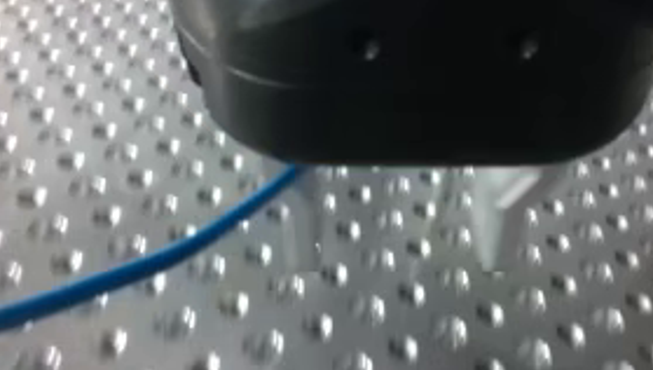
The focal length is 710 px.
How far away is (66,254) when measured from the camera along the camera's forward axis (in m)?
0.169

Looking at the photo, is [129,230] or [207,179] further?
[207,179]

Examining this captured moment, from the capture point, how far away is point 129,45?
27.8 cm

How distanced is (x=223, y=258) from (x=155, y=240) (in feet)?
0.059

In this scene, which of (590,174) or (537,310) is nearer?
(537,310)

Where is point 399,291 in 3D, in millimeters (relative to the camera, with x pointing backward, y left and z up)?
(-176, -18, -27)

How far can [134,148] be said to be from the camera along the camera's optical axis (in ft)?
0.704

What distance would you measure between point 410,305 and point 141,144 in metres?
0.098

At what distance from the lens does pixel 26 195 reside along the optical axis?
18.6cm

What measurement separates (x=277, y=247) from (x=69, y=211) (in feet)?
0.175

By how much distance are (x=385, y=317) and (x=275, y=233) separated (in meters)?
0.040

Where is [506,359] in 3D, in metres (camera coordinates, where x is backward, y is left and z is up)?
(-0.160, -0.041, -0.040)

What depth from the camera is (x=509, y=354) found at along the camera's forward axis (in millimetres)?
162

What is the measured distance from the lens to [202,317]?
158mm

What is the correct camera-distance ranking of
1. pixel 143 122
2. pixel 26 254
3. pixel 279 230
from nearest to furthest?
pixel 26 254, pixel 279 230, pixel 143 122

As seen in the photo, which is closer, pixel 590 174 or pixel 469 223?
pixel 469 223

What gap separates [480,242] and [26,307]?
0.118m

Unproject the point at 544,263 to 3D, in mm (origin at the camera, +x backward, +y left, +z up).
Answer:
(-196, -61, -22)

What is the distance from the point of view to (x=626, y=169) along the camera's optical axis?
254 mm

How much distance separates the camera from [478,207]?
216mm

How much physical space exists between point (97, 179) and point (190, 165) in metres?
0.027

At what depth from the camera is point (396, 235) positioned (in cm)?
19.6

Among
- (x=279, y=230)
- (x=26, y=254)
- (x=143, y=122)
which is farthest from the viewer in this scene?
(x=143, y=122)
